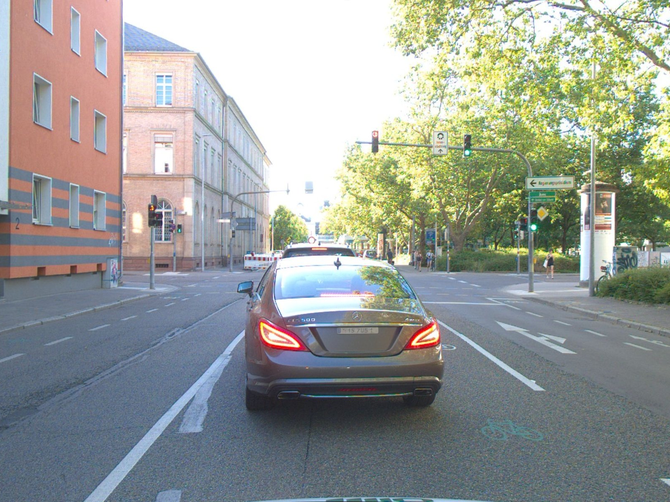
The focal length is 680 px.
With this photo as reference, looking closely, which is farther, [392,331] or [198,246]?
[198,246]

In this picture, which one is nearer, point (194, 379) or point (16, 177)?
point (194, 379)

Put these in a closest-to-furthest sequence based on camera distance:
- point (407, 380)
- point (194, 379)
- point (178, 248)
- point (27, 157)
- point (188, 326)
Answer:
point (407, 380)
point (194, 379)
point (188, 326)
point (27, 157)
point (178, 248)

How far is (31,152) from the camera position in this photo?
1910 cm

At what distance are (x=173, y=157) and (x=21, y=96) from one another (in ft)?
85.6

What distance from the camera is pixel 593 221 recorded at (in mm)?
28070

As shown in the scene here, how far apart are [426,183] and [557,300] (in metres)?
32.0

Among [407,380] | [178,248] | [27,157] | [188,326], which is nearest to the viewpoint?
[407,380]

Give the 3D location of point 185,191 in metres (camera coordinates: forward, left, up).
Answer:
(44.21, 9.73, 3.68)

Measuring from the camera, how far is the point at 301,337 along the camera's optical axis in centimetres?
569

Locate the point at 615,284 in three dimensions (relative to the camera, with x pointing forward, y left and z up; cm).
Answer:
(2148, -896, -103)

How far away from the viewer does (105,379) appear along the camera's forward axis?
8.29 metres

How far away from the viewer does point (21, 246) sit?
1849 cm

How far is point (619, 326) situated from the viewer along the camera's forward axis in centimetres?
1494

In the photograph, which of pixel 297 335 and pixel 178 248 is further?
pixel 178 248

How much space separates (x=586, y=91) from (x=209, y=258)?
33.6 m

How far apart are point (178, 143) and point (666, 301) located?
33450 millimetres

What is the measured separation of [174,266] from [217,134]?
1338 cm

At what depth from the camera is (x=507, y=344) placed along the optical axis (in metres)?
11.3

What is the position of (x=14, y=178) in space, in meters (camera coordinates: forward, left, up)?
(18.03, 8.49, 1.85)

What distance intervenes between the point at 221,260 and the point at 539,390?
49.6m

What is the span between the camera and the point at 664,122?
1666 centimetres

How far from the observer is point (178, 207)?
145 ft
